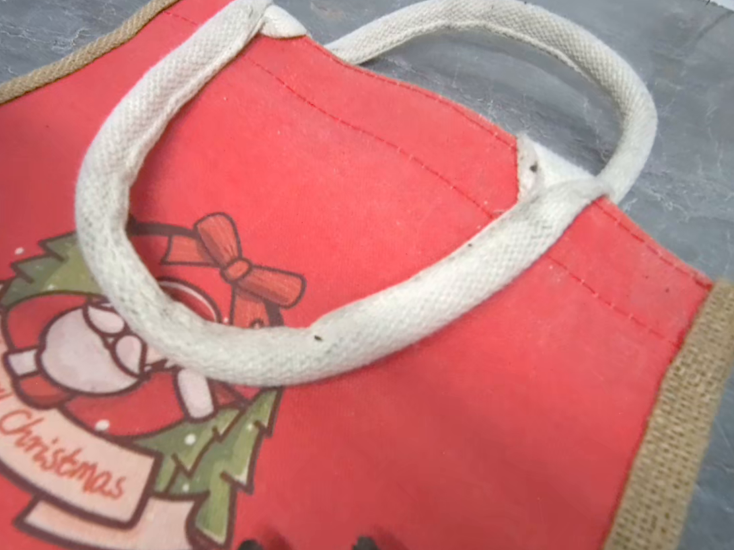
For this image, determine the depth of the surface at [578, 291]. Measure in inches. 5.4
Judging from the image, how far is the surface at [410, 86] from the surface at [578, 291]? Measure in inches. 3.6
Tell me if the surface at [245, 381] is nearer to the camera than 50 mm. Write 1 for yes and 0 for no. 0
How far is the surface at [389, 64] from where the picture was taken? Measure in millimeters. 236
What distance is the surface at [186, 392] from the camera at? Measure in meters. 0.104
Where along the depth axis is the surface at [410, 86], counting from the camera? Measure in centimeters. 17.9
